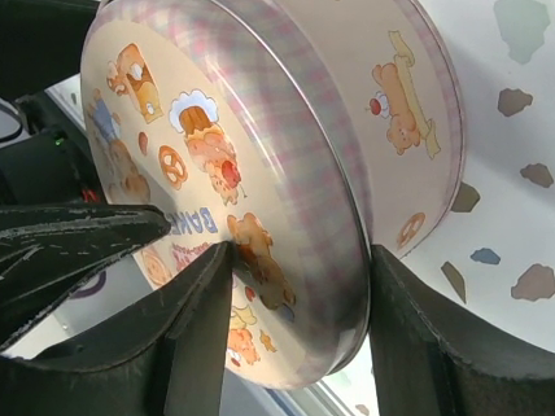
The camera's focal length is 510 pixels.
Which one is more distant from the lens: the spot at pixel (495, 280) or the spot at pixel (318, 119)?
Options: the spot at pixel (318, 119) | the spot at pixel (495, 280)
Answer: the spot at pixel (495, 280)
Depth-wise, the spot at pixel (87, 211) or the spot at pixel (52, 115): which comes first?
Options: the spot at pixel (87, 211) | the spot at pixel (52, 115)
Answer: the spot at pixel (87, 211)
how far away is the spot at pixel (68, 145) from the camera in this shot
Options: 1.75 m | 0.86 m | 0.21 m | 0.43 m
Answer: 0.43 m
